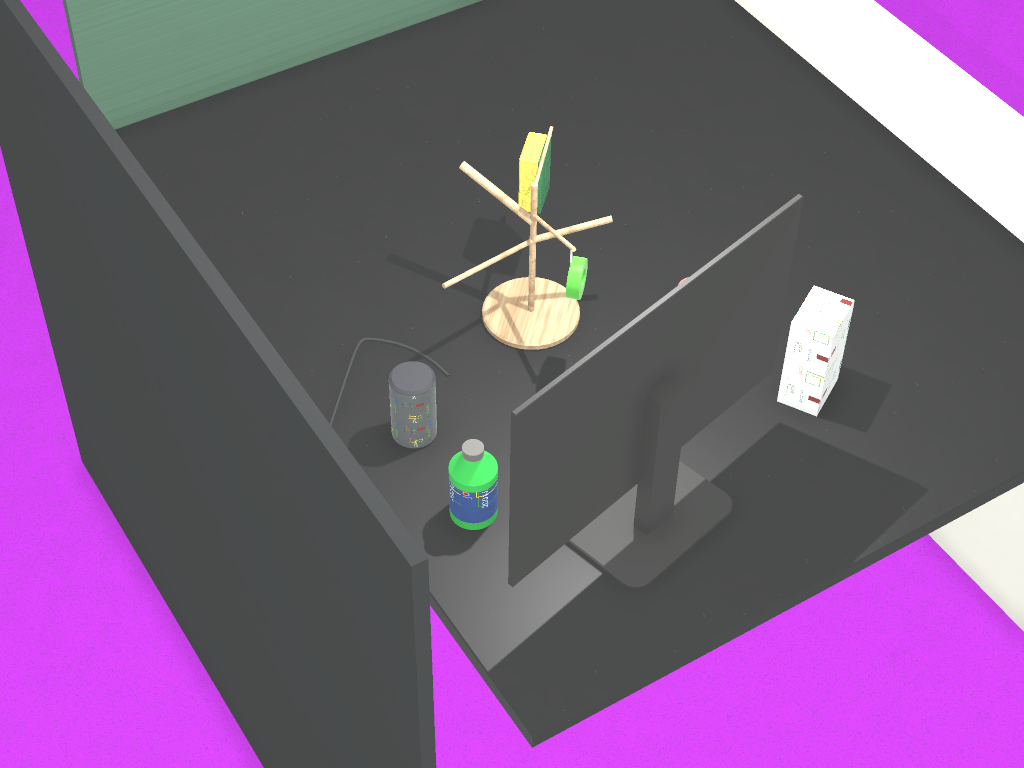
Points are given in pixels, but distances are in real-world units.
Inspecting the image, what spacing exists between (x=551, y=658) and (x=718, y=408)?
428mm

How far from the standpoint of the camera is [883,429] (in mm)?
2593

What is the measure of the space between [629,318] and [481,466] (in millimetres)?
473

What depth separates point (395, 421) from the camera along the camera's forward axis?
99.45 inches

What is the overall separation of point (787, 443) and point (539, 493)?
21.25 inches

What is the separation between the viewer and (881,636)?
3.293m

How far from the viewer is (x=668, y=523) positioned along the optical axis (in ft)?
8.058

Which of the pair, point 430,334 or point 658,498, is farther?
point 430,334

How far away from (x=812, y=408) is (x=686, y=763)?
0.820 meters

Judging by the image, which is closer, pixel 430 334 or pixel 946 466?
pixel 946 466

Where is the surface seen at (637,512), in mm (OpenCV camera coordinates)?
(173, 177, 2426)

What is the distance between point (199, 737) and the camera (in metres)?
3.129

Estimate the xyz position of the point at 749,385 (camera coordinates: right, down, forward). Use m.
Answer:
(0.337, 0.002, 2.498)

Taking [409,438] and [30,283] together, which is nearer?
[409,438]

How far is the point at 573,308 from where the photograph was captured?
2.737 meters

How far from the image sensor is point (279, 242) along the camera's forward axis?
285.2 cm

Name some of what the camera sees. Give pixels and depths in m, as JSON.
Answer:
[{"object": "monitor", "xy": [648, 418], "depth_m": 2.281}]

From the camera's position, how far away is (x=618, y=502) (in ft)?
8.138
